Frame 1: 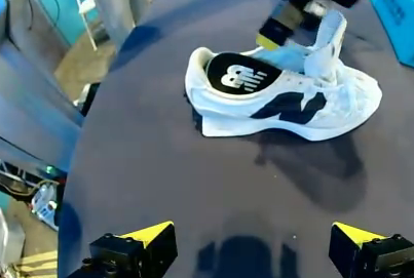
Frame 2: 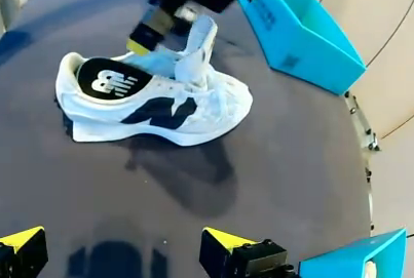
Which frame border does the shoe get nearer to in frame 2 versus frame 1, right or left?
Left.
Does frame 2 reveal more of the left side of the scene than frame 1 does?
No.
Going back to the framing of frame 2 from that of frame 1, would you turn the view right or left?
Right.
